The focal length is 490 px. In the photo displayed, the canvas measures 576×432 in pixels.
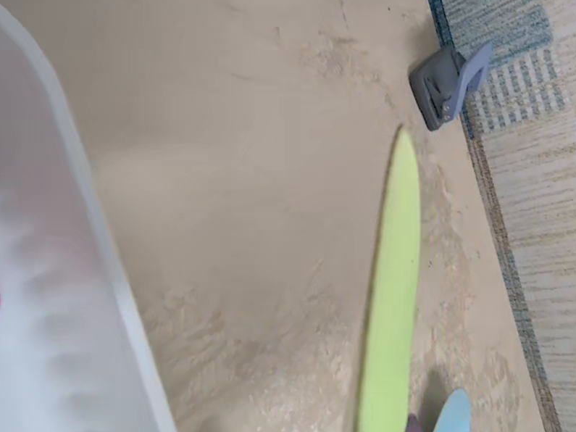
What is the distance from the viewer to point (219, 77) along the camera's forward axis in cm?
30.4

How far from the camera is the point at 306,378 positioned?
0.997ft

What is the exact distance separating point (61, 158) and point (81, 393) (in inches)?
3.53

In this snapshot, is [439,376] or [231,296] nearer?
[231,296]

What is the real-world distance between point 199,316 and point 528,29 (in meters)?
0.466

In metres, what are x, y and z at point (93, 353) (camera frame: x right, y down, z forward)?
(-0.069, 0.046, 0.190)

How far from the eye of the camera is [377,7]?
0.439 metres

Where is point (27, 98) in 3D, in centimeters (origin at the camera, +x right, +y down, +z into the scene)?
(-8.6, -3.7, 17.5)

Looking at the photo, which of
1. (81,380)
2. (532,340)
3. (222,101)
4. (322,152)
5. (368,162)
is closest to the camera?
(81,380)

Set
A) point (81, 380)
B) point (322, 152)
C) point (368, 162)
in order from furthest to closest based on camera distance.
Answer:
point (368, 162), point (322, 152), point (81, 380)

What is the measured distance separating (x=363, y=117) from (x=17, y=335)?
0.914ft

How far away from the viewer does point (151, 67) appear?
27.3cm

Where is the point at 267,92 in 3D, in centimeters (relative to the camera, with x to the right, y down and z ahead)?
(-1.2, -7.8, 32.8)

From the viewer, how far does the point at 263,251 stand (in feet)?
0.986

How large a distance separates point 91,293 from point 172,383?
0.085 metres

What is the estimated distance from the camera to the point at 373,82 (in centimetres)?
41.3

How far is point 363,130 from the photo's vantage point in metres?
0.391

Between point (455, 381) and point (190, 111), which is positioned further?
point (455, 381)

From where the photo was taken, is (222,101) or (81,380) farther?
(222,101)

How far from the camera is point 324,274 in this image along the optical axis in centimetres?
33.1

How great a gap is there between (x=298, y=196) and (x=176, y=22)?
0.407 feet

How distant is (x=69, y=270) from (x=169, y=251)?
7.7 centimetres

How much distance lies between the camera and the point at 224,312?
27.4cm
